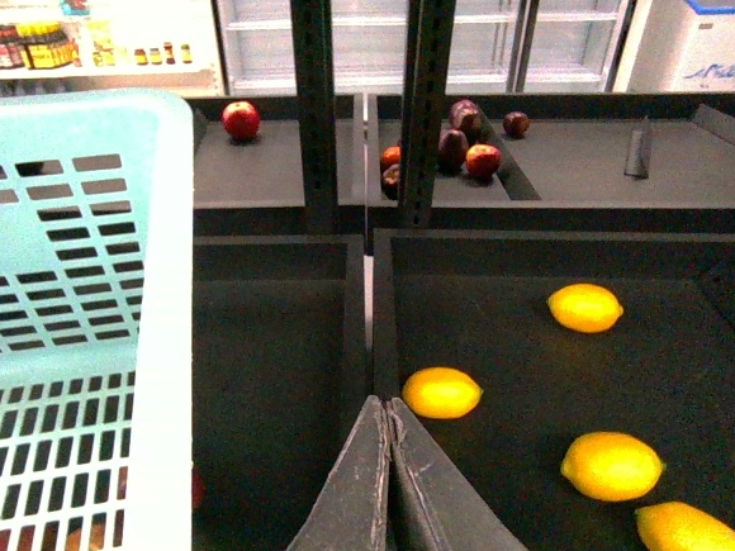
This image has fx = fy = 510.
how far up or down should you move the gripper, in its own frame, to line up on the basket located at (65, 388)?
down by 17.2 centimeters

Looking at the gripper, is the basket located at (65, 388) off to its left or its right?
left

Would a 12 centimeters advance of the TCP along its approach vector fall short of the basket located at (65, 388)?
yes

